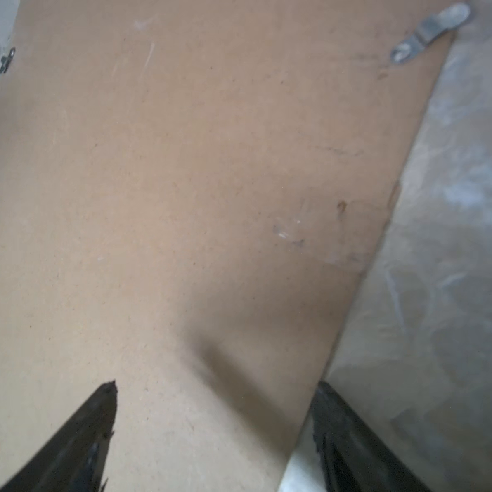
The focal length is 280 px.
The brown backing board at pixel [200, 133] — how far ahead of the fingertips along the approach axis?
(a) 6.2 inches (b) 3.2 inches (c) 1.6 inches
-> (b) 3.2 inches
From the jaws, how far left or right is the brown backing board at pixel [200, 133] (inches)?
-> Left: 0.2 inches.
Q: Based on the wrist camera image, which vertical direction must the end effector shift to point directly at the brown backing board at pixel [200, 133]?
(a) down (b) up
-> (b) up
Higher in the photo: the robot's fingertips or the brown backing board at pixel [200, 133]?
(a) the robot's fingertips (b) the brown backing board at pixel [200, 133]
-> (b) the brown backing board at pixel [200, 133]
